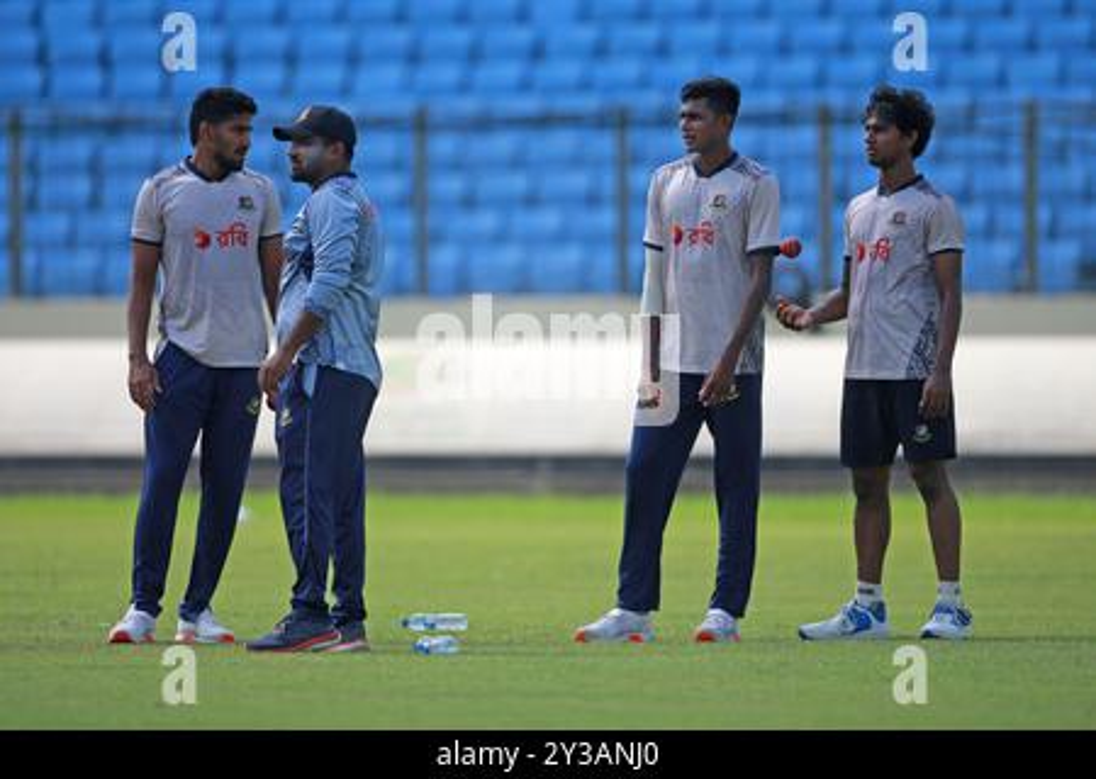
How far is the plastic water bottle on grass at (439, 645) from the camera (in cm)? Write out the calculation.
Edges: (413, 646), (460, 644)
Real size ≈ 17.6 cm
Size in the image = √((460 − 413)² + (646 − 644)²) = 47 px
Focal length ≈ 2710 px
Distance from the camera = focal length × real size / size in the image = 2710 × 17.6 / 47 = 1014.8 cm
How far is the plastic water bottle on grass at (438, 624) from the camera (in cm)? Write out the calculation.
Edges: (401, 622), (468, 622)
Real size ≈ 27.4 cm
Size in the image = 468 − 401 = 67 px
Distance from the camera = focal length × real size / size in the image = 2710 × 27.4 / 67 = 1108.3 cm
